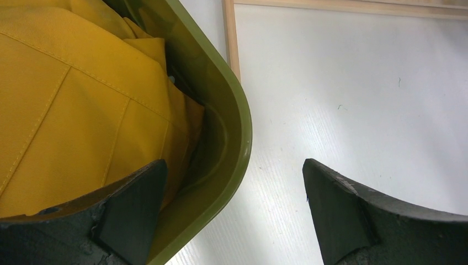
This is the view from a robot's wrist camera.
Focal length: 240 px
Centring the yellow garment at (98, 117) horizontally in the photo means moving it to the right.
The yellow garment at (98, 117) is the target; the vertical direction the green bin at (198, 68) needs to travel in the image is down.
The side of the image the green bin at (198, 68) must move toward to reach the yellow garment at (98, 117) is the left.
